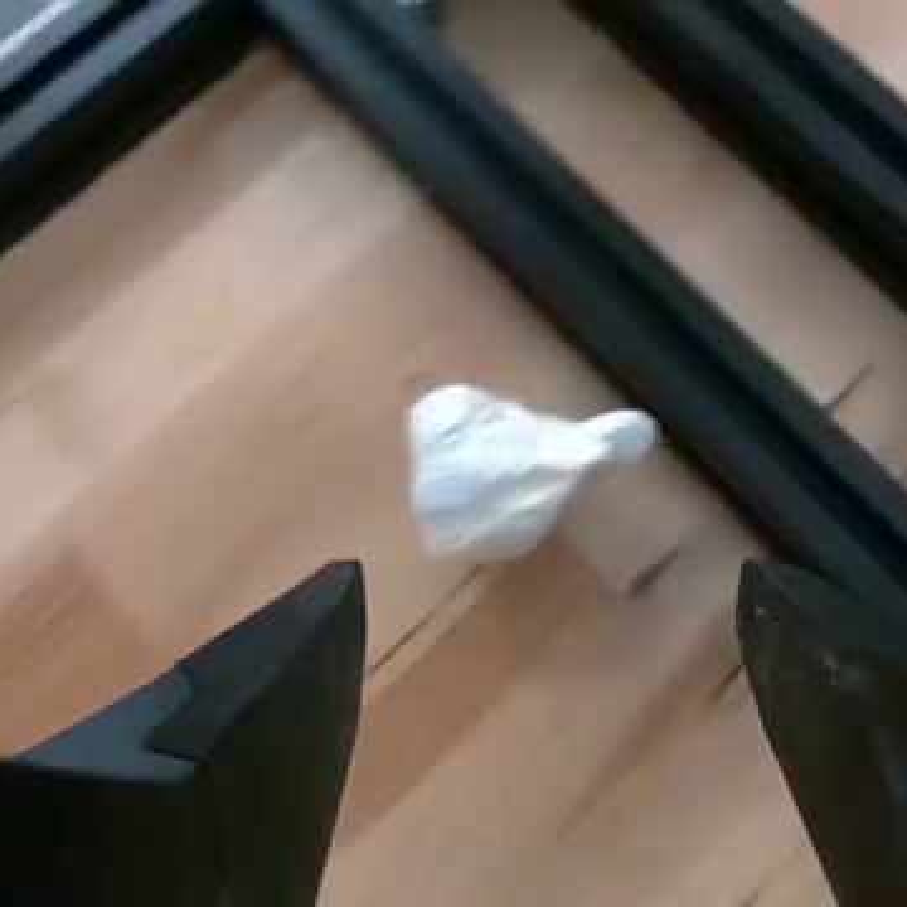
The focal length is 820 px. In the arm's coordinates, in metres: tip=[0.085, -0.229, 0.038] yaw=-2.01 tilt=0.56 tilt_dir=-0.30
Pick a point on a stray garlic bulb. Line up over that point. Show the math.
Stray garlic bulb: at (502, 467)
Spot straight below the gripper: (570, 600)
Gap right in the image ≈ -0.012 m
Gap up in the image ≈ 0.023 m
Image right, in the arm's axes = (cos(yaw), sin(yaw)) = (cos(-2.01), sin(-2.01)) = (-0.425, -0.905)
Image up, in the arm's axes = (-sin(yaw), cos(yaw)) = (0.905, -0.425)
Move = gap right × image right + gap up × image up = -0.012 × (-0.425, -0.905) + 0.023 × (0.905, -0.425) = (0.026, 0.001) m
Goal = tip + move = (0.085, -0.229) + (0.026, 0.001) = (0.111, -0.228) m
Distance to move = √(0.026² + 0.001²) = 0.026 m
Already lined up (within 0.02 m)? 0.026 ≥ 0.02, so no
